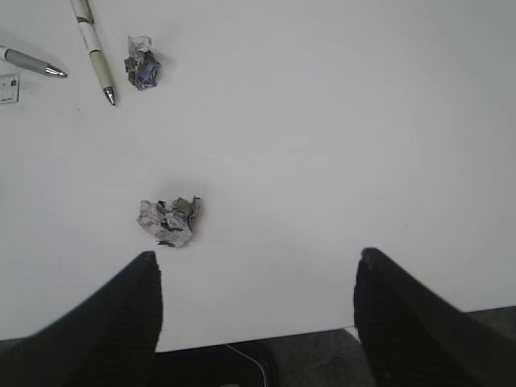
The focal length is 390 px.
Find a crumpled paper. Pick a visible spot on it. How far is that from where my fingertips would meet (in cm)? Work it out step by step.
Where the fingertips would meet: at (256, 260), depth ≈ 12.1 cm
Crumpled paper: at (170, 222), depth ≈ 31.7 cm
Forward = object depth - fingertip depth = 31.7 - 12.1 = 19.6 cm
Right of the fingertips ≈ -7.0 cm
Down from the fingertips ≈ 1.0 cm
Distance = √(forward² + right² + down²) = √(19.6² + (-7.0)² + 1.0²) = 20.8 cm
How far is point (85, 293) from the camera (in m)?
0.333
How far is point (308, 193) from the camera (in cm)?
34.0
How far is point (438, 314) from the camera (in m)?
0.082
